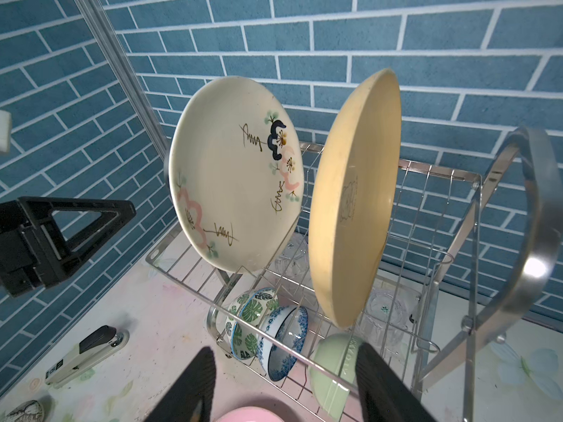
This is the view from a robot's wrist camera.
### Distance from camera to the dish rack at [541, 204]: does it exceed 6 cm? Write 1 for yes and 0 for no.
1

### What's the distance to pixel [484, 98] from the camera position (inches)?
12.3 in

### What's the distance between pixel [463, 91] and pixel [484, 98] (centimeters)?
2.7 cm

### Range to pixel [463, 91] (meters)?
0.319 m

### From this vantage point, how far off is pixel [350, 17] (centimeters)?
33.0 cm

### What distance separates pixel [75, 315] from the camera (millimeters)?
634 mm

